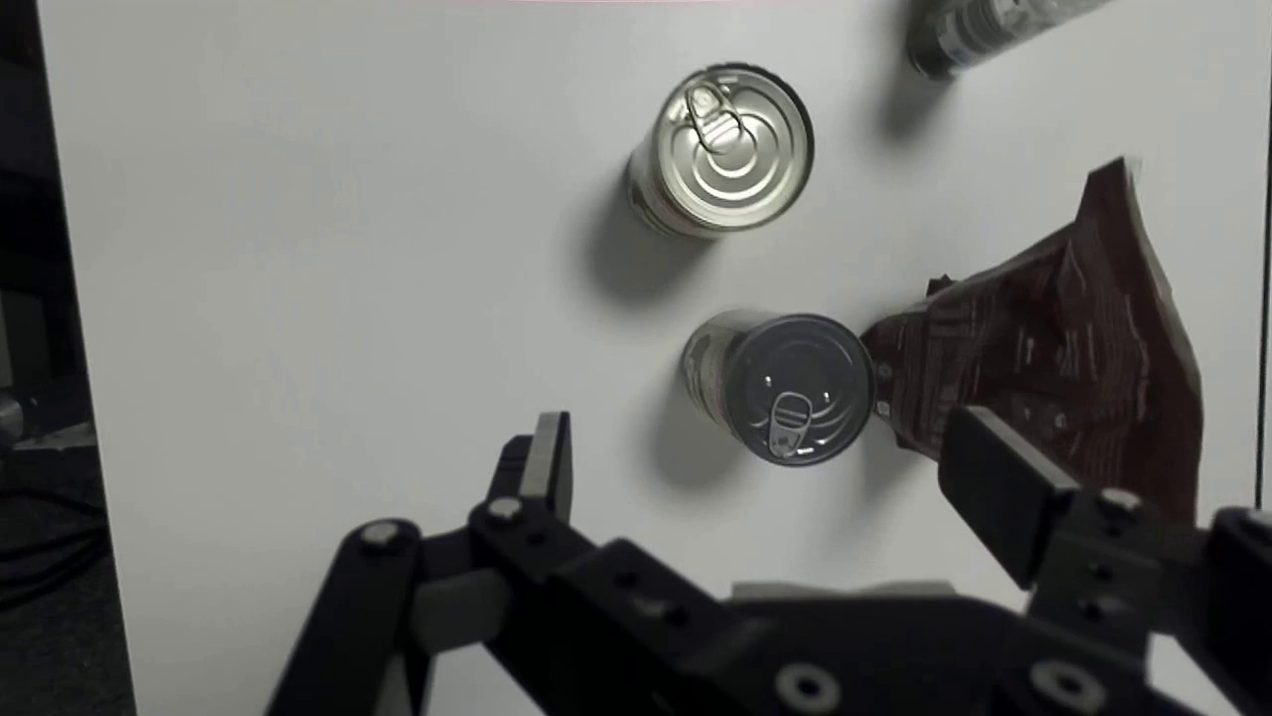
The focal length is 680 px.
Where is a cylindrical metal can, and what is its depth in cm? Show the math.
Location: (721, 157)
Edges: (657, 116), (793, 201)
Apparent size = sqrt((793 - 657)^2 + (201 - 116)^2) = 160 px
True size ≈ 7.3 cm
Distance from the camera = focal length * true size / apparent size = 680 * 7.3 / 160 = 31.0 cm
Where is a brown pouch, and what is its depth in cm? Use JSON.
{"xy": [1044, 341], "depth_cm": 31.8}
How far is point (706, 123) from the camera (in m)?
0.305
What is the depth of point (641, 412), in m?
0.421
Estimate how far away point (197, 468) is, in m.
0.394
